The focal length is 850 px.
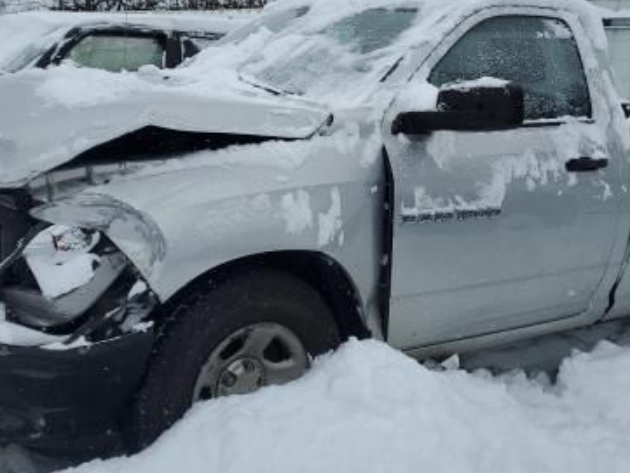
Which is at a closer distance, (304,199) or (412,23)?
(304,199)

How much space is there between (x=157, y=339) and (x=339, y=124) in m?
1.00

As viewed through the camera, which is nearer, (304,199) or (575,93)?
(304,199)

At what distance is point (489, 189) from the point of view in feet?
10.8

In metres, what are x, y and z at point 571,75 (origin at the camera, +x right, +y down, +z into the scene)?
(1.15, -0.72, 3.75)

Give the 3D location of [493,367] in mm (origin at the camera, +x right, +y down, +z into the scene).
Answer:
(852, 624, 4100)

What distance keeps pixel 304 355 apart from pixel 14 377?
96 cm

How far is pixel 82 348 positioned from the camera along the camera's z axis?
2.47 meters

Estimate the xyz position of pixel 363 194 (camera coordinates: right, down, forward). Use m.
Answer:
(0.17, -0.15, 3.02)

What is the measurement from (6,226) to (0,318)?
29 centimetres

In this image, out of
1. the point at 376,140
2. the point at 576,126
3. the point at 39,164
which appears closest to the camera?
the point at 39,164

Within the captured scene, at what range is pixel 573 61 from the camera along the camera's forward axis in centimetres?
377

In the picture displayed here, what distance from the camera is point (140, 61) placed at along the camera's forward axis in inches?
305

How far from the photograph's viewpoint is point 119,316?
8.31 ft

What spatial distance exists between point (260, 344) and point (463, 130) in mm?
1050

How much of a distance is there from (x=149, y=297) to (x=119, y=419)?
1.39ft

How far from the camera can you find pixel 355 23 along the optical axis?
369 centimetres

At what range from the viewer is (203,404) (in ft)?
8.89

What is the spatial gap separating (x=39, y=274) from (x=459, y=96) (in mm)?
1542

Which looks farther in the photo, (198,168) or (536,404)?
(536,404)

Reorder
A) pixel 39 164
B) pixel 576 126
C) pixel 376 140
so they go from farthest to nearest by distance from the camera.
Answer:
pixel 576 126
pixel 376 140
pixel 39 164

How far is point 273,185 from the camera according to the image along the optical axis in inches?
111

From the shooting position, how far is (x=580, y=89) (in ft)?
12.3
